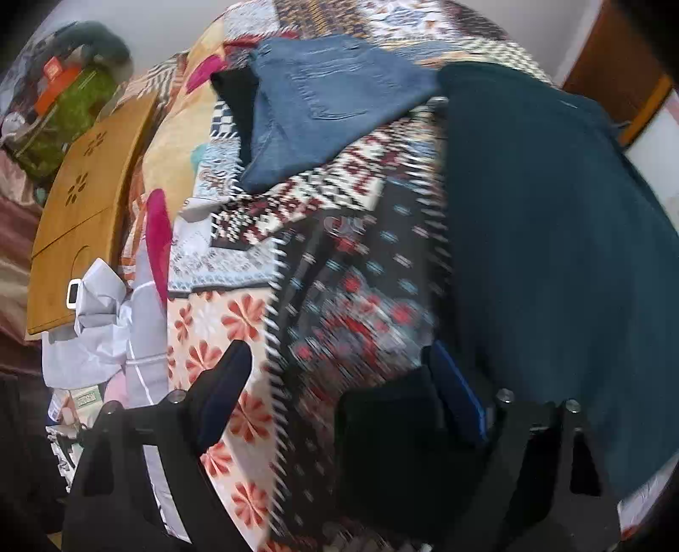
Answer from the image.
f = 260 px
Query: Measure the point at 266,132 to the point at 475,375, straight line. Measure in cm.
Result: 29.9
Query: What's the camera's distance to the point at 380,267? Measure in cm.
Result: 15.7
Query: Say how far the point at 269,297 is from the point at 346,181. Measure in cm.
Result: 11.7
